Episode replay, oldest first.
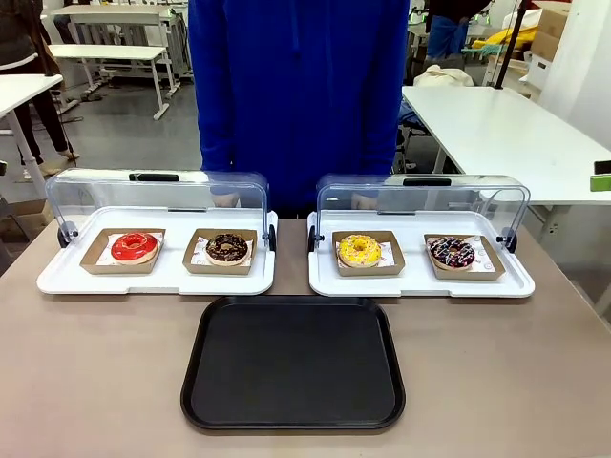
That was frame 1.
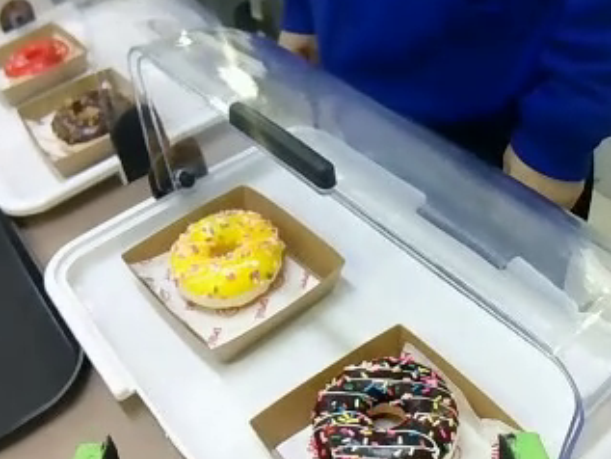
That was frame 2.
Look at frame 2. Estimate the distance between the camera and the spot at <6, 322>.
approximately 22.6 inches
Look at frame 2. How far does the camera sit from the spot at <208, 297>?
approximately 21.2 inches
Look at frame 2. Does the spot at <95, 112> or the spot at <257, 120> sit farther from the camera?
the spot at <95, 112>
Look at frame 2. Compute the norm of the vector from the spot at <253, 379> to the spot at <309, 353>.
approximately 1.8 inches
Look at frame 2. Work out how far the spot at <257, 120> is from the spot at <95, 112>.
approximately 16.9 inches
